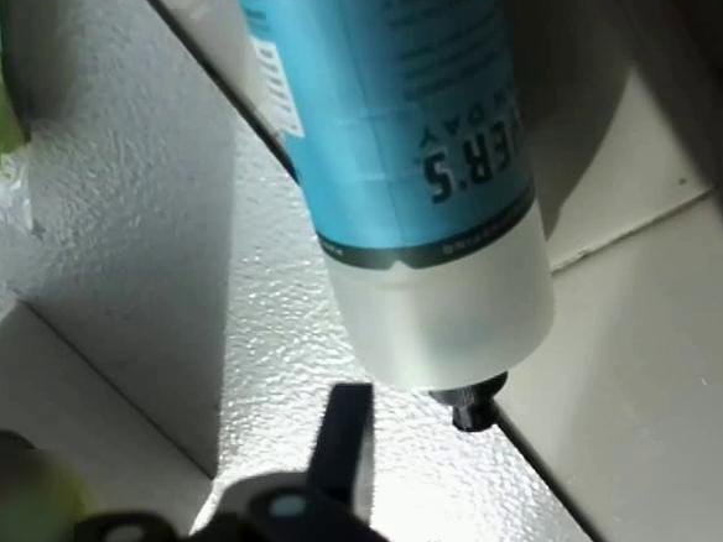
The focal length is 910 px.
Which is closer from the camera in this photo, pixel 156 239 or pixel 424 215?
pixel 424 215

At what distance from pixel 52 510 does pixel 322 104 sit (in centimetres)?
19.4

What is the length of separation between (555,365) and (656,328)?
0.125 ft

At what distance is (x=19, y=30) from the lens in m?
0.291

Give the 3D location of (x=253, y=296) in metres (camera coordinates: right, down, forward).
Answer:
(-0.037, 0.009, 0.324)

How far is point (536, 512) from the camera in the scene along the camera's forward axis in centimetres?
34.7

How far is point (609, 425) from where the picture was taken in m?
0.318

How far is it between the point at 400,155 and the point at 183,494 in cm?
21.6

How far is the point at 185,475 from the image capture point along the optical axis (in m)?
0.378

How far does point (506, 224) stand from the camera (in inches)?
9.02

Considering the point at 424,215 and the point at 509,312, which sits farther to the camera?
the point at 509,312

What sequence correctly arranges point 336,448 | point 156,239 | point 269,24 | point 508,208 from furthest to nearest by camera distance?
point 156,239 > point 508,208 > point 269,24 > point 336,448

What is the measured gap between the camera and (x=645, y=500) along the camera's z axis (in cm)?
33.2

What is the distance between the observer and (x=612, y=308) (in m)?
0.291

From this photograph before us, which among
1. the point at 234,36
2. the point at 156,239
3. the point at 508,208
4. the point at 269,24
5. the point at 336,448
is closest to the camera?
the point at 336,448

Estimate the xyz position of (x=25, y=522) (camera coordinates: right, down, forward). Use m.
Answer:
(-0.113, 0.086, 0.315)

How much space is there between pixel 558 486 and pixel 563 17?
0.592 ft

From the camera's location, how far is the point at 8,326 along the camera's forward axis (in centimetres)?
34.8

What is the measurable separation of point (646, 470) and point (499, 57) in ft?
0.594

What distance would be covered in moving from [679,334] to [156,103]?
0.182 meters

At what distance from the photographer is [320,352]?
33.0cm

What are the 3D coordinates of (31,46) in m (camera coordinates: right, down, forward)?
(-0.100, -0.068, 0.293)
